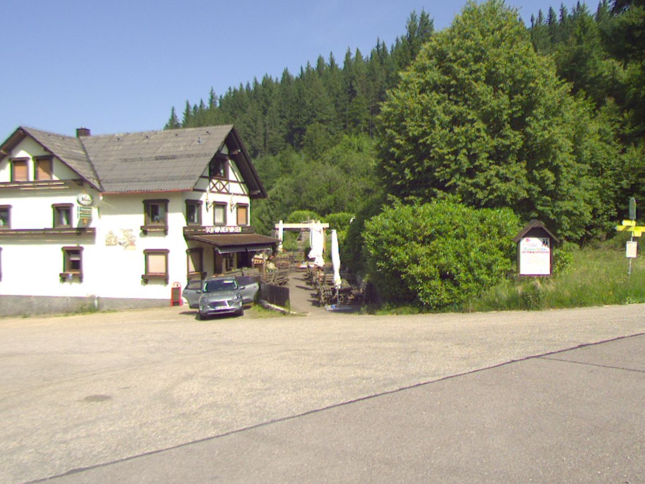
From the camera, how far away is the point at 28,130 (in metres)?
33.2

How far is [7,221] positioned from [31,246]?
86.8 inches

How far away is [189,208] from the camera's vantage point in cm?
3582

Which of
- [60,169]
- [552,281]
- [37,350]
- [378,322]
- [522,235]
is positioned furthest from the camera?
[60,169]

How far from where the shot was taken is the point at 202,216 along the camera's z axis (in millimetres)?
31957

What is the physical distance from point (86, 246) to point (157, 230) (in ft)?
15.5

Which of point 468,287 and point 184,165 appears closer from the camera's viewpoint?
point 468,287

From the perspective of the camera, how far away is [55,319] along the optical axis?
3111 cm

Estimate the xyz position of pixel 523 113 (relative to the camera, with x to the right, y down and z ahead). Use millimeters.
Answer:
(8347, -5140, 22665)

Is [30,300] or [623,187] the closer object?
[623,187]

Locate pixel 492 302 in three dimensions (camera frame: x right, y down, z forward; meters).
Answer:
(5.27, 1.81, 17.08)

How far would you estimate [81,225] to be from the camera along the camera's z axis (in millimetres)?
32551

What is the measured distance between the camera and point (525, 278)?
18.3 metres

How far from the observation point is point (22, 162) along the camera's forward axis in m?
34.2

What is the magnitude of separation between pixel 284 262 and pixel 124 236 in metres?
10.3

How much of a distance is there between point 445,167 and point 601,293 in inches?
373

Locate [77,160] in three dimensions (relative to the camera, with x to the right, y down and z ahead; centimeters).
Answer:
(-1396, -453, 3333)

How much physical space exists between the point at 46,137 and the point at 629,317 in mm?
32424

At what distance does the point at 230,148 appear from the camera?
34494mm

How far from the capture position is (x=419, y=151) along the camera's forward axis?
23.1 meters

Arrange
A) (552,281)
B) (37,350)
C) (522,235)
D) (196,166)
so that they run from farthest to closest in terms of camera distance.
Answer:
(196,166), (37,350), (522,235), (552,281)

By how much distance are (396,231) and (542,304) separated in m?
5.25

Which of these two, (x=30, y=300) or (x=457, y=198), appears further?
(x=30, y=300)
